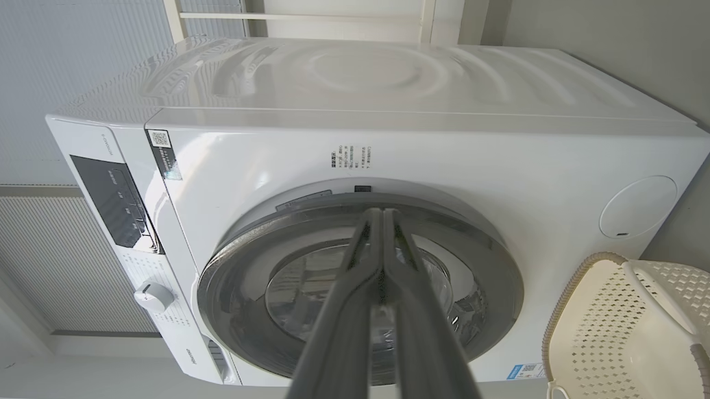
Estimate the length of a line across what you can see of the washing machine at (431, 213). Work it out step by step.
Real size ≈ 75.0 cm
Endpoints: (92, 210), (666, 216)
Size in the image = √((666 − 92)² + (216 − 210)²) = 574 px
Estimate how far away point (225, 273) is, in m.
0.41
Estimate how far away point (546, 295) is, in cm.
51.2
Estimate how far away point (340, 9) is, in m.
1.03
